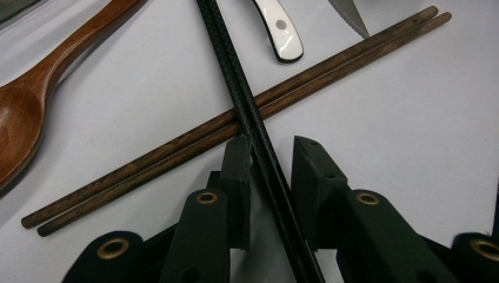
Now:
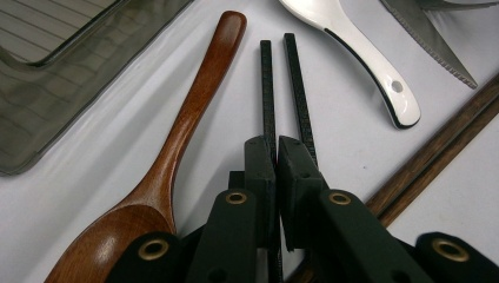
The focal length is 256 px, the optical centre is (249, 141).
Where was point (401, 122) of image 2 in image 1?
[281, 55]
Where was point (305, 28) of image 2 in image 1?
out of view
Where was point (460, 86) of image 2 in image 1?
[354, 36]
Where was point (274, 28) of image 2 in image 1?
out of view
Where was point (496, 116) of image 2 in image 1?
[377, 60]
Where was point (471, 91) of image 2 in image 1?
[363, 41]
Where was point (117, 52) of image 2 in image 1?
out of view
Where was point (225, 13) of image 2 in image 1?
out of view
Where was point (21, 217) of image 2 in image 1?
out of view
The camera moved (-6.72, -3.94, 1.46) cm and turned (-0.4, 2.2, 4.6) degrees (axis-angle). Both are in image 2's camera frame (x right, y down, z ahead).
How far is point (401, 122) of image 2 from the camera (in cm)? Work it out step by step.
In image 1: (281, 55)
Lens distortion: small
Without the rotation = (281, 55) rotated by (0.4, -2.2, -4.6) degrees = (264, 51)
Parallax in x = 264 - 401 = -137 px
Pixels from centre = 264 - 249 = 15 px
Depth = (focal length × move right - pixels from centre × move ahead) / parallax = (256 × (-6.72) - 15 × 1.46) / (-137) = (-1720.32 - 21.9) / (-137) = -1742.22 / (-137) = 12.7 cm
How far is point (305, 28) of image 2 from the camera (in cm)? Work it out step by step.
In image 1: out of view, so can't triangulate
Depth ≈ 15.6 cm
